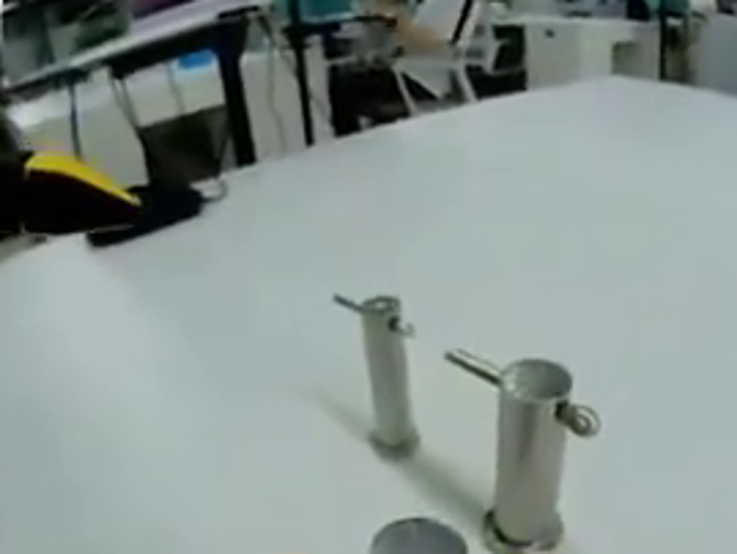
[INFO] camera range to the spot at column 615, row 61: 138.8 inches.
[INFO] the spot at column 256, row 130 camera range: 82.9 inches.
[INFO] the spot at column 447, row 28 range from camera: 89.8 inches.
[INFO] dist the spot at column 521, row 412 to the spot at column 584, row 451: 3.2 inches.
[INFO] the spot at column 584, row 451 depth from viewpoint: 7.9 inches.
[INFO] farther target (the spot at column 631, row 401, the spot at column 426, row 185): The spot at column 426, row 185.
